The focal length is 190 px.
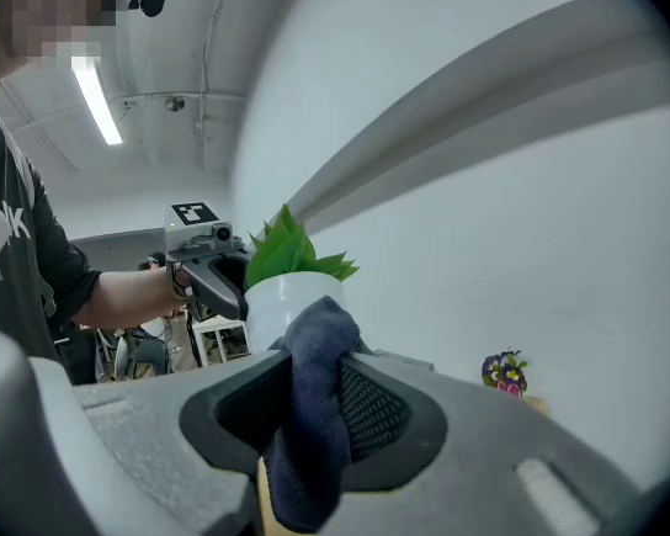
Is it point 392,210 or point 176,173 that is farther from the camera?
point 176,173

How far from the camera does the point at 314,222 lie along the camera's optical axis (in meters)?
0.958

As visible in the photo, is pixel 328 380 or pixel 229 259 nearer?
pixel 328 380

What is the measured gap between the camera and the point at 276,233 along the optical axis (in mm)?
176

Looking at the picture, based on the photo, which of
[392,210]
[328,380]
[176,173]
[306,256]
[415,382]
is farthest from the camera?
[176,173]

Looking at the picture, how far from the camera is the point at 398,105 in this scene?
33.0cm

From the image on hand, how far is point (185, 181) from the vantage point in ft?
7.120

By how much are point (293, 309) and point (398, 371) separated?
90 millimetres

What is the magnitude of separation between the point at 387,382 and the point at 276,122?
117.4 centimetres

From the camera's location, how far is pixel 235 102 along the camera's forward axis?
4.603 ft

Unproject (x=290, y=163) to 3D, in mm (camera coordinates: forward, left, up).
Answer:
(752, 197, 472)

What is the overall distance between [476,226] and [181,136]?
309.8 cm

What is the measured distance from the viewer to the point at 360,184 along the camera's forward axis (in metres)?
0.665

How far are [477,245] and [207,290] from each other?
528 mm

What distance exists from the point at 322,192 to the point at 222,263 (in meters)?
0.699

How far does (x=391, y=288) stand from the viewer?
2.077ft

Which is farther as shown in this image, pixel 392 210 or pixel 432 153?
pixel 392 210

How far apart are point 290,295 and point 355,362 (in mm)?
77

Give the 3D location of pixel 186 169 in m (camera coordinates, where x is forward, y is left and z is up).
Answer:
(2.170, 2.292, 1.537)

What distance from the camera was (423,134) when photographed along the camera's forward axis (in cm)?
43.6

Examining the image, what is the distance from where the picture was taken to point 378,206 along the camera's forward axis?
617 mm

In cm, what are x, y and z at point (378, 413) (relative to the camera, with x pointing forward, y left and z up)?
(6.6, -1.9, -6.0)

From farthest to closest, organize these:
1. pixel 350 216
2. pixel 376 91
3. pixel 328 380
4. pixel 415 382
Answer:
pixel 350 216 > pixel 376 91 > pixel 328 380 > pixel 415 382
